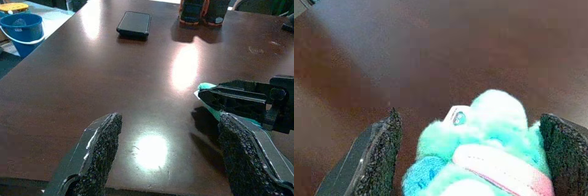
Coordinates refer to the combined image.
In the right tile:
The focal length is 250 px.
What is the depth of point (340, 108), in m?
0.183
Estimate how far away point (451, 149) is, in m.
0.103
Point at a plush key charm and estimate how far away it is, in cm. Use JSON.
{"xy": [481, 190], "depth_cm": 8.8}
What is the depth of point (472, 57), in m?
0.172
